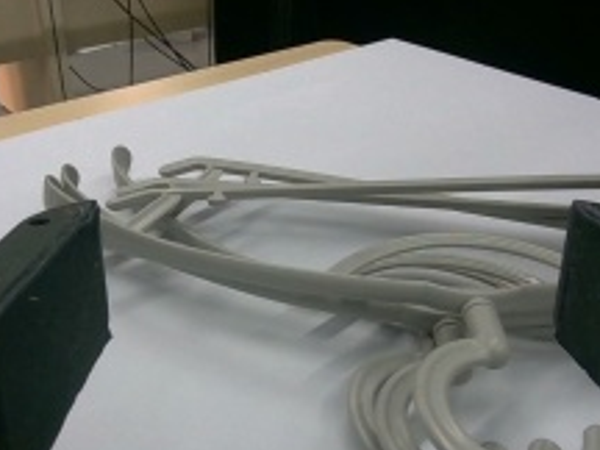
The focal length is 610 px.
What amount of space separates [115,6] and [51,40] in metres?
0.192

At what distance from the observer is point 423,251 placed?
31.8 centimetres

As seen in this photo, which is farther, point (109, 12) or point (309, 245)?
point (109, 12)

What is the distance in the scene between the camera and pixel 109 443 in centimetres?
23.0

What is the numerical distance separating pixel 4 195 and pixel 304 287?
0.223 meters

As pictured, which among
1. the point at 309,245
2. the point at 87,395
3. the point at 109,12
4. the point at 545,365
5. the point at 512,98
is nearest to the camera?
the point at 87,395

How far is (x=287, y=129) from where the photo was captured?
47.9cm

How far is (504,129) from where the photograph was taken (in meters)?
0.496

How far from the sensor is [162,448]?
230 mm

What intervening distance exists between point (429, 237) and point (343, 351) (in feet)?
0.282

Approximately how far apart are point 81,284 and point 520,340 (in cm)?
24.5

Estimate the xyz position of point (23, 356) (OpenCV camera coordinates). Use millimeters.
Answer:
(-33, 16, 73)

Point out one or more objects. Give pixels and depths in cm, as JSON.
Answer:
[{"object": "hooks", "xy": [437, 418], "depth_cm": 20.0}]

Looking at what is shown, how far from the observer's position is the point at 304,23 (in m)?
1.416

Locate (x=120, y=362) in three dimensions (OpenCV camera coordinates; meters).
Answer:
(-0.078, 0.060, 0.265)

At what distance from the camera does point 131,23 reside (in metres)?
1.628

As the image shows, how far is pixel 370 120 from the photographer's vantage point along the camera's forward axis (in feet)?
1.642

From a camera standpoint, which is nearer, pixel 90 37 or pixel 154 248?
pixel 154 248
